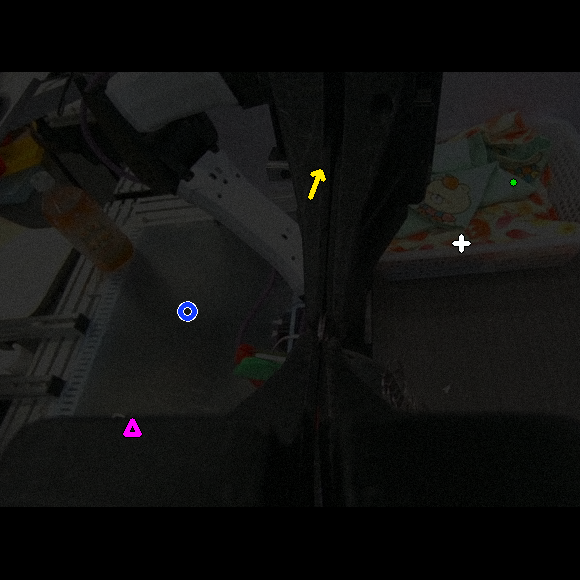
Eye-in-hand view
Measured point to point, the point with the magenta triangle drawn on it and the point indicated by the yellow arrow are 12.1cm apart.
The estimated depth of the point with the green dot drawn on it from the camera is 62.3cm.
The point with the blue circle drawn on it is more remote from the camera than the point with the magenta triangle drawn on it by 69.7cm.
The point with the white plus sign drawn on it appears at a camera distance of 56.9cm.
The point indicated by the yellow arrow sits 14.2cm from the camera.
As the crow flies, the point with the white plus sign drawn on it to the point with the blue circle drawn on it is 45.6cm.
